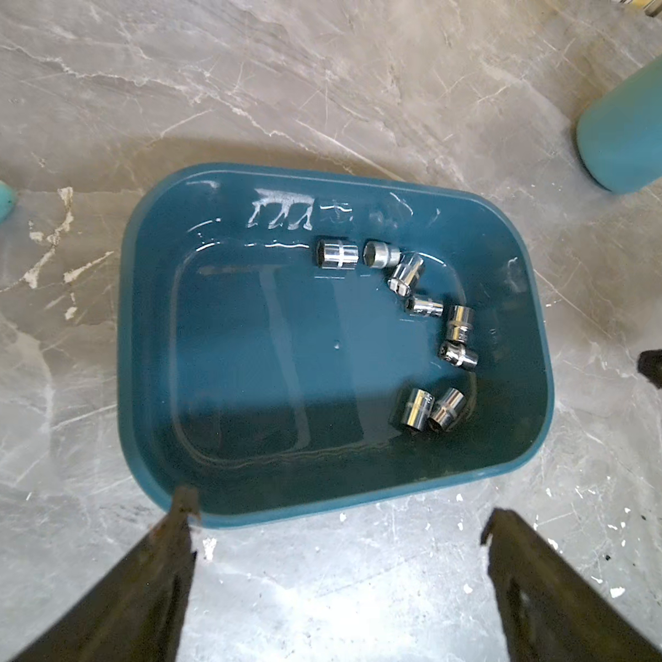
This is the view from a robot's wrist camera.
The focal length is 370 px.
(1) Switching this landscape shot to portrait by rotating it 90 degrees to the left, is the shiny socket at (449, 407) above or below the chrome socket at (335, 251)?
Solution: Above
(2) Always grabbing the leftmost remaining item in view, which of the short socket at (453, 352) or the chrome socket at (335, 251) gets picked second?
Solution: The short socket
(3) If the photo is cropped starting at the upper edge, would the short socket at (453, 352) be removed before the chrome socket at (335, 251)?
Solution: No
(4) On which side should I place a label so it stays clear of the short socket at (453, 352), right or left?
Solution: Left
